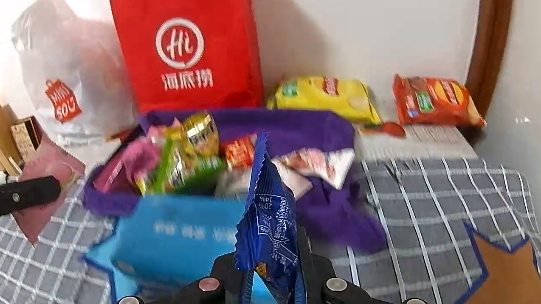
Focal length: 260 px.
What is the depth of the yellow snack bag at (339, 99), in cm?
45.6
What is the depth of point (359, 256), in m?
0.240
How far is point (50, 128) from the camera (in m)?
0.425
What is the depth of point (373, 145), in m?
0.379
